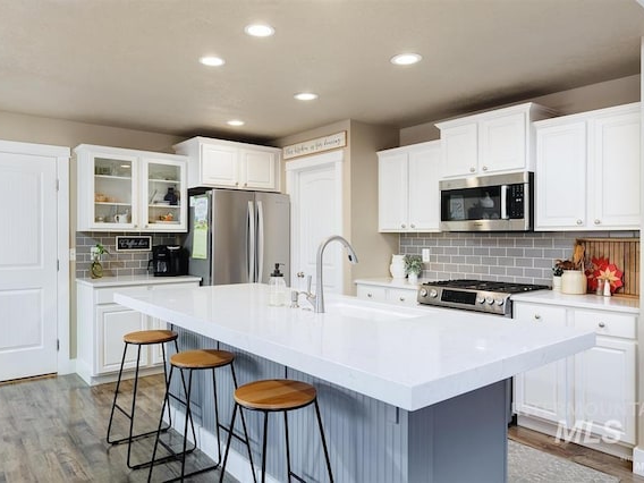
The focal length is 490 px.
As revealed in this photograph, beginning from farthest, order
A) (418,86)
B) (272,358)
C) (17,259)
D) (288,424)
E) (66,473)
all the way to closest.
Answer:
1. (17,259)
2. (418,86)
3. (66,473)
4. (288,424)
5. (272,358)

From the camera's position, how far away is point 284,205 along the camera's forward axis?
522 centimetres

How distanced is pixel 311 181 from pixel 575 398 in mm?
3087

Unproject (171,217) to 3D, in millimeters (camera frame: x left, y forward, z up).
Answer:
(1553, 5011, 252)

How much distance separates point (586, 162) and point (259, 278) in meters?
3.07

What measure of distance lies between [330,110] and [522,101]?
1544mm

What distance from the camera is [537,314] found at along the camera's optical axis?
323 cm

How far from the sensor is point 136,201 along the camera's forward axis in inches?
184

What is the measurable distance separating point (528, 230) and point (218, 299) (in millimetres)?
2237

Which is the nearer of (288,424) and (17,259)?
(288,424)

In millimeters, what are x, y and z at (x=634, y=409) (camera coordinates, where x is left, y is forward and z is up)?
(-1781, 2826, -961)

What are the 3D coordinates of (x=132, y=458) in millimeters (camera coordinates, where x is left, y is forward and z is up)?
(1115, 2842, -1274)

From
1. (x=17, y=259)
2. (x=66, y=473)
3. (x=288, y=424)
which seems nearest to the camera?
(x=288, y=424)

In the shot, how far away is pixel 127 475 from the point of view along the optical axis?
104 inches

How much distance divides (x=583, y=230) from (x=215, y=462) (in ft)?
9.08

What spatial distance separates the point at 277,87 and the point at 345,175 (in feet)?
4.08

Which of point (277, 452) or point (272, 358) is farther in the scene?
point (277, 452)

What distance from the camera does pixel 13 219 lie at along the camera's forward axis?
4.28 m

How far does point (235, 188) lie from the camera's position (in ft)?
16.5

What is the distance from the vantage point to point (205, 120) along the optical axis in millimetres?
4583

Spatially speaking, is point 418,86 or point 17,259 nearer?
point 418,86

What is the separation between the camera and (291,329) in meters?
1.95

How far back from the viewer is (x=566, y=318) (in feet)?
10.2
